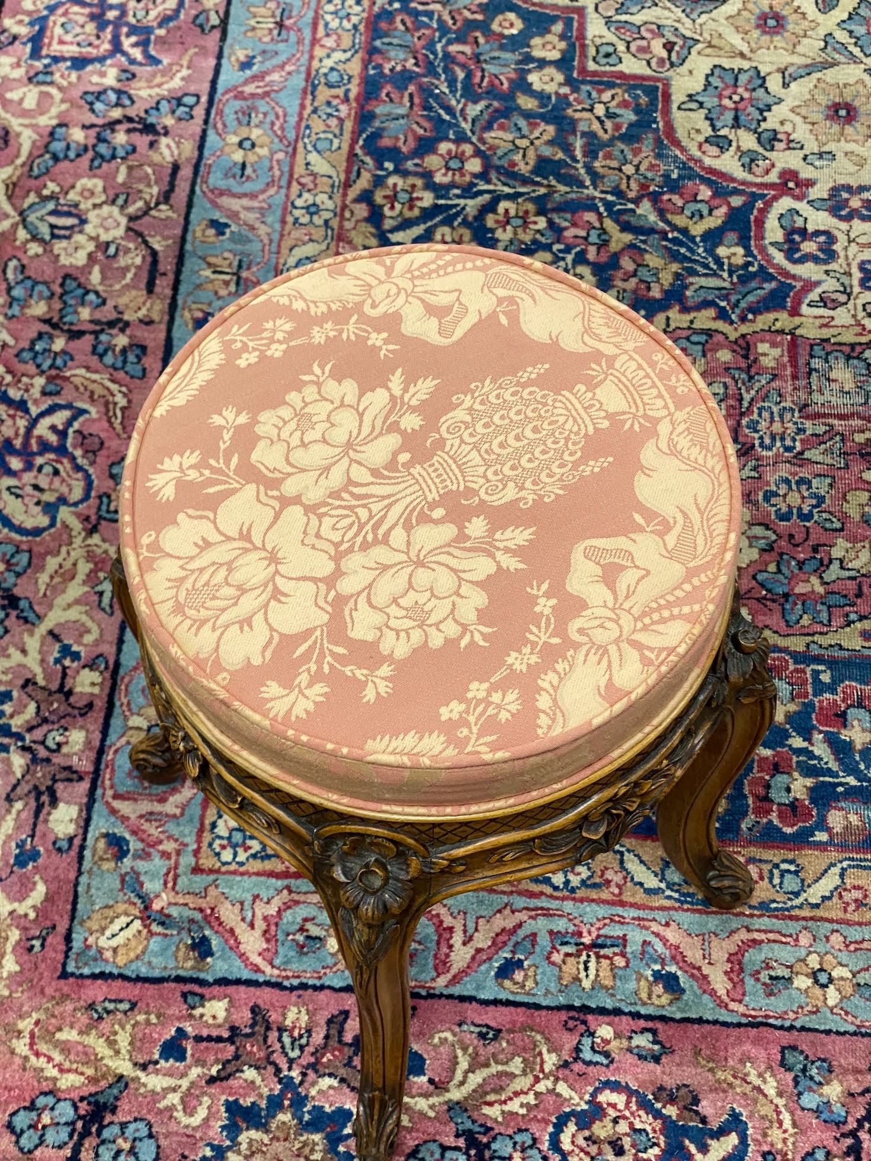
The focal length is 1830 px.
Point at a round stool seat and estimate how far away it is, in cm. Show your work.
Position in the image: (432, 533)
Endpoints: (125, 523), (734, 538)
Span in the image = sqrt((734 - 125)^2 + (538 - 523)^2) = 609 px
True span: about 40.5 cm
Distance = focal length * true span / span in the image = 1830 * 40.5 / 609 = 121.7 cm
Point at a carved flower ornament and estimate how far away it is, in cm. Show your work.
Position in the image: (374, 876)
Endpoints: (345, 843), (402, 908)
Span in the image = sqrt((402 - 345)^2 + (908 - 843)^2) = 86 px
True span: about 5.6 cm
Distance = focal length * true span / span in the image = 1830 * 5.6 / 86 = 119.2 cm
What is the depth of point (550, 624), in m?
1.182
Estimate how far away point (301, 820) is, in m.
1.210
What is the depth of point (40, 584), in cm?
171.6
